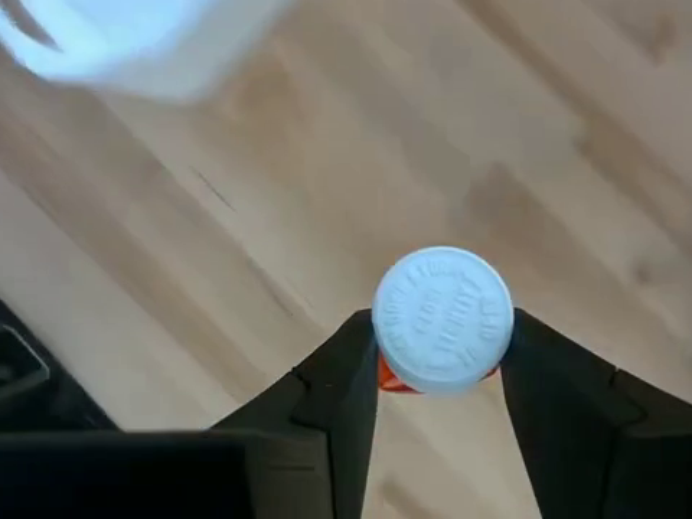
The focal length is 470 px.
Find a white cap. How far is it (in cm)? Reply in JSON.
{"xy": [443, 320], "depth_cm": 9.5}
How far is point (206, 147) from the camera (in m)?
0.268
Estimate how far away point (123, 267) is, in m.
0.283
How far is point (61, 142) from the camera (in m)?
0.282
